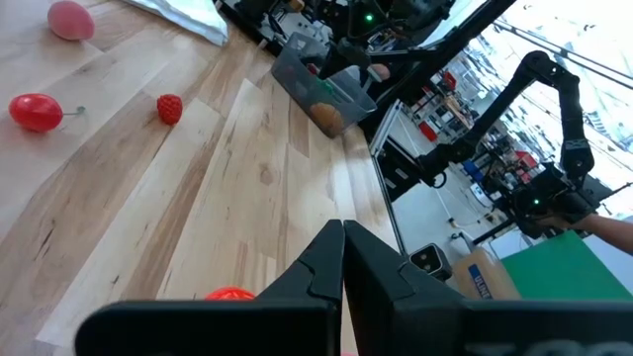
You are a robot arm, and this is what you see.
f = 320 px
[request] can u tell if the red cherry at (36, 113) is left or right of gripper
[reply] left
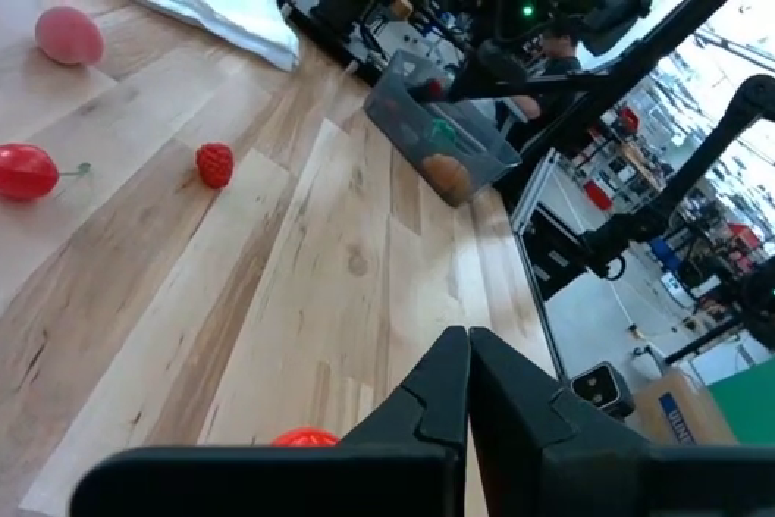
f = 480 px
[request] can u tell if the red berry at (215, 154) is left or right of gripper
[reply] left
